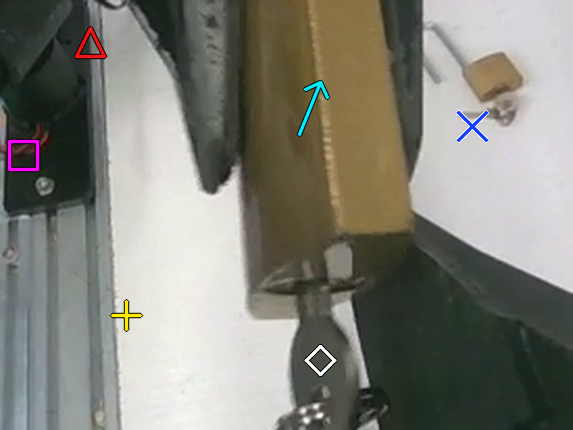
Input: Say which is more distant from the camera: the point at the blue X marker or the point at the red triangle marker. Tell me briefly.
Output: The point at the red triangle marker is further away.
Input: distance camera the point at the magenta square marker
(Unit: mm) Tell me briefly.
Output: 597 millimetres.
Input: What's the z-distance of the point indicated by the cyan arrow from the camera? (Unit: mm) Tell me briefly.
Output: Roughly 90 millimetres from the viewpoint.
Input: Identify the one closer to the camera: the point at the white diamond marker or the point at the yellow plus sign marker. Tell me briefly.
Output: The nearer one is the point at the white diamond marker.
